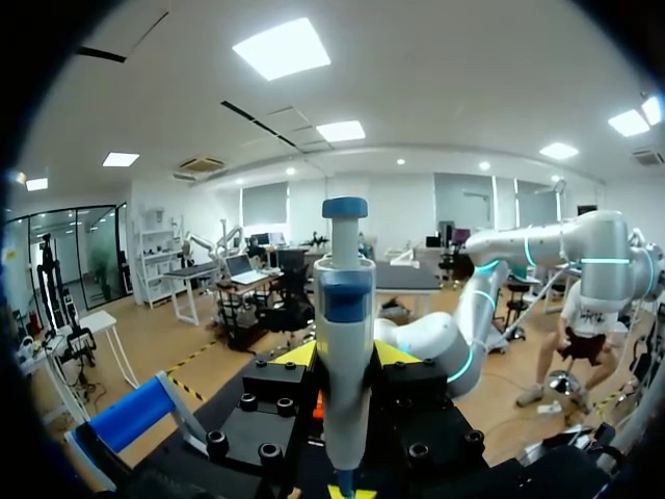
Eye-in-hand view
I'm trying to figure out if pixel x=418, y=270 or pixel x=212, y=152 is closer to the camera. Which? Pixel x=418, y=270.
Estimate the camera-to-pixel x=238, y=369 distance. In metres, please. 1.75 m.
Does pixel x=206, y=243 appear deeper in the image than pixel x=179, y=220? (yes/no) No.
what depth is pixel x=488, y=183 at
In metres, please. 4.48 m.
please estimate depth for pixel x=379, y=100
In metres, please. 1.90 m.
